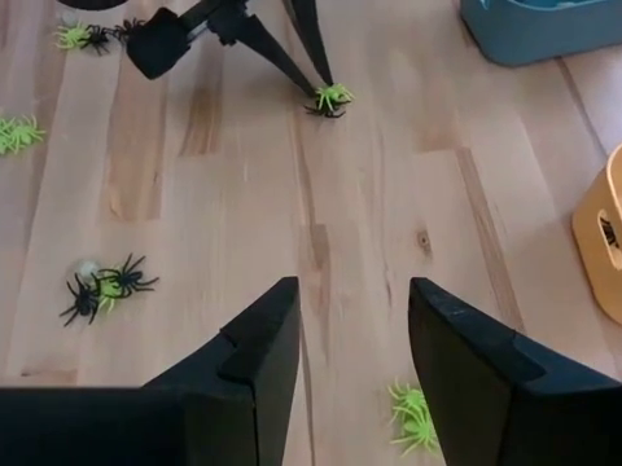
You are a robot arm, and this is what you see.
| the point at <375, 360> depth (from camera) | 24.1cm. |
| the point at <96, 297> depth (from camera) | 26.2cm. |
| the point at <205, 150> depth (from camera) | 30.6cm. |
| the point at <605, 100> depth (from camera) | 30.5cm. |
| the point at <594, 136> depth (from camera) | 29.3cm. |
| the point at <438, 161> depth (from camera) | 29.2cm. |
